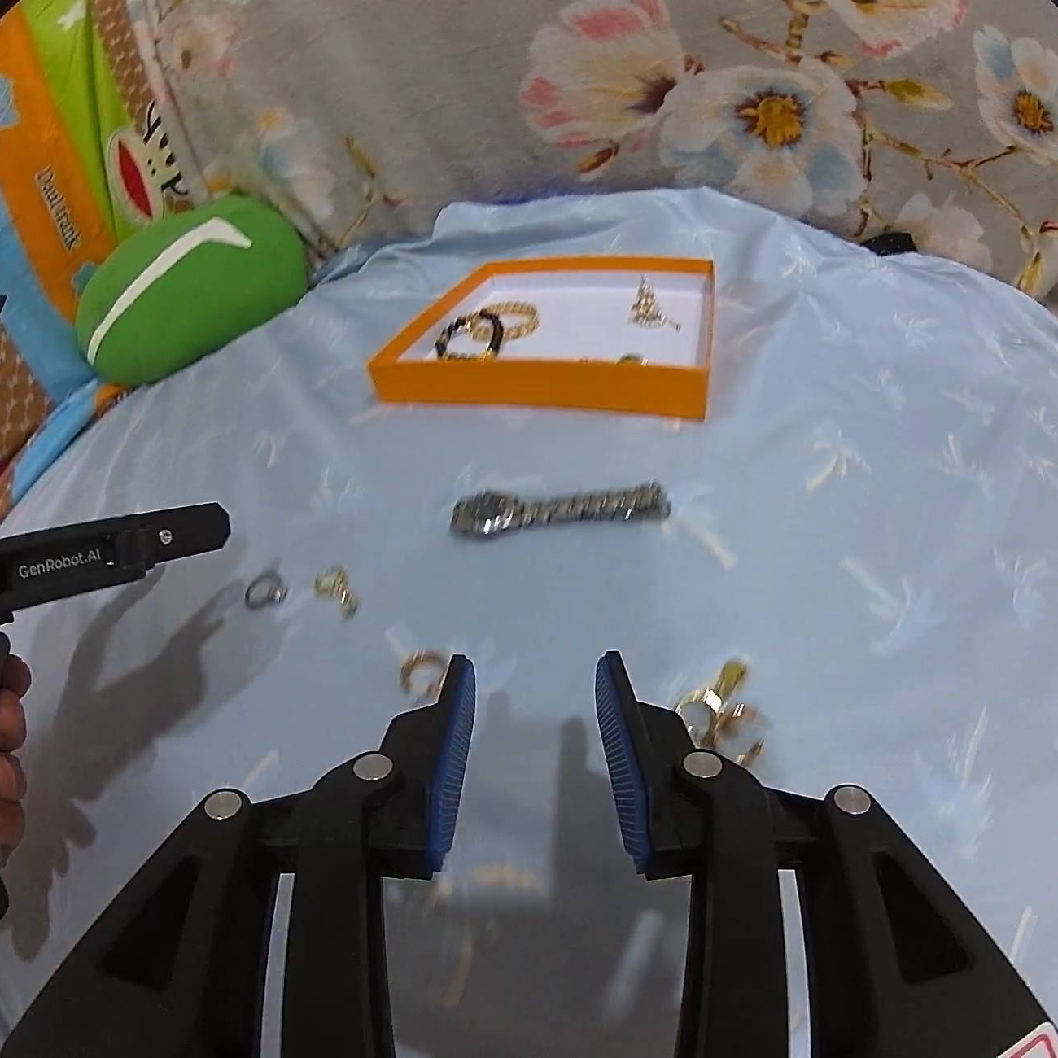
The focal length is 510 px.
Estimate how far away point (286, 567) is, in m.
0.215
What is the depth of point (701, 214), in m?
0.391
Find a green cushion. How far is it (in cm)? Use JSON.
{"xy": [207, 273], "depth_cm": 47.5}
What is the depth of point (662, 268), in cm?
36.8
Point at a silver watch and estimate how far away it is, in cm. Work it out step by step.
Position in the image: (487, 512)
Opposite edges: (452, 518), (666, 496)
Apparent size = √((666 - 452)² + (518 - 496)²) = 215 px
Physical size ≈ 9.1 cm
Distance = focal length · physical size / apparent size = 510 · 9.1 / 215 = 21.6 cm
